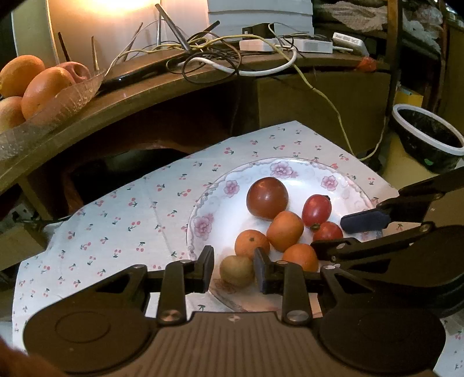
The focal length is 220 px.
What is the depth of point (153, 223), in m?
0.246
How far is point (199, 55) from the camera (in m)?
0.287
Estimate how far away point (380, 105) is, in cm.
44.3
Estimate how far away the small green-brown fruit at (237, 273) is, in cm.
17.3
